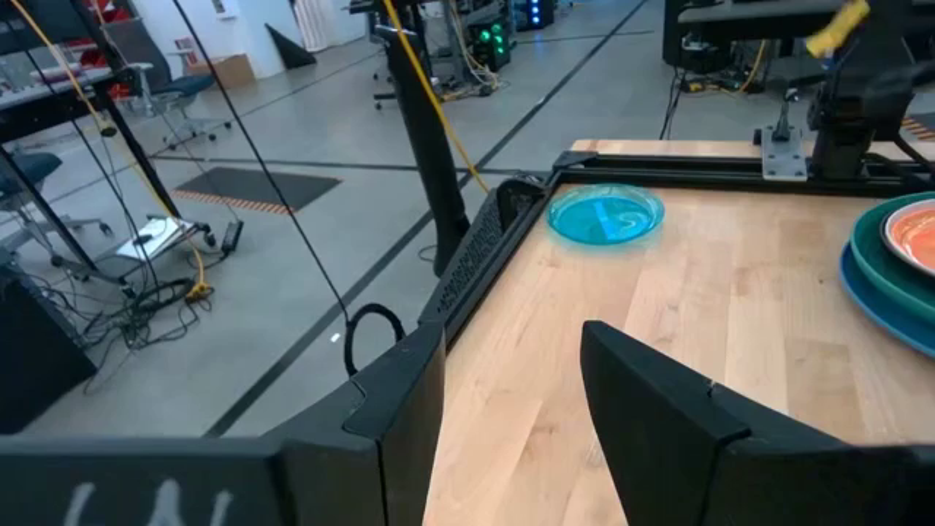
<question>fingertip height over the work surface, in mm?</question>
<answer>271 mm</answer>
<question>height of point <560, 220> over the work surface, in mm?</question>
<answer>0 mm</answer>
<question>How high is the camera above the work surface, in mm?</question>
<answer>351 mm</answer>
